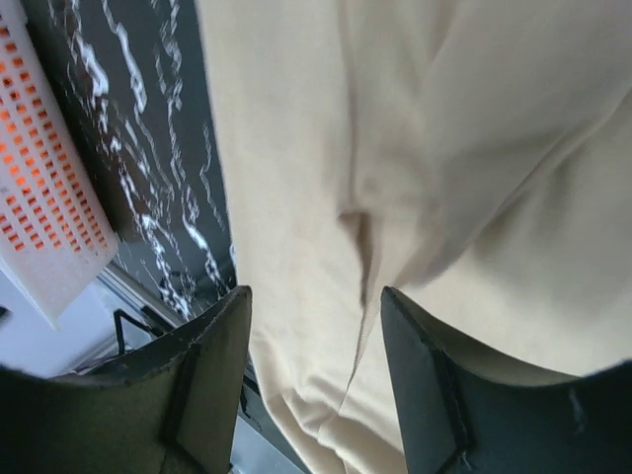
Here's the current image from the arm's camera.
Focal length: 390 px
Question: Is it the spot at (320,401) or the spot at (492,139) that's farther from the camera? Answer in a sentence.
Answer: I think the spot at (320,401).

Question: Checking: how far is the spot at (614,107) from my camera right now (cm)? Tell me briefly.
Answer: About 10.4 cm.

Question: As seen in the photo, which lies farther from the camera: the spot at (444,114) or the spot at (336,167)? Answer in a sentence.
Answer: The spot at (336,167) is farther.

Question: Estimate the distance between the camera and the spot at (407,280). Use cm. Tell me briefly.
Answer: Looks like 18.9 cm.

